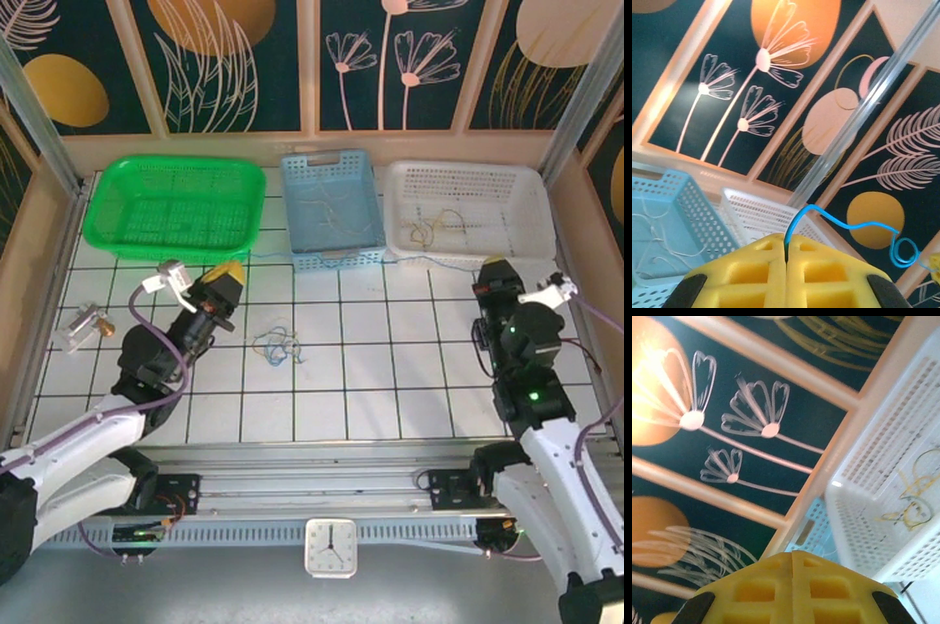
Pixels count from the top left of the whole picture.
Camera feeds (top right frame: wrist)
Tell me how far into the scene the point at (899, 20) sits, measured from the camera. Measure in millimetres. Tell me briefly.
Around 808 millimeters.
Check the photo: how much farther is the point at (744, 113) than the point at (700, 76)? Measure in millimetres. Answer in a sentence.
It's 116 millimeters farther away.
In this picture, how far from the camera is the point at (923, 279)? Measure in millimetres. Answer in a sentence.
The point at (923, 279) sits about 675 millimeters away.
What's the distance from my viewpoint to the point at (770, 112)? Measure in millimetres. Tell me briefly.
706 millimeters or so.
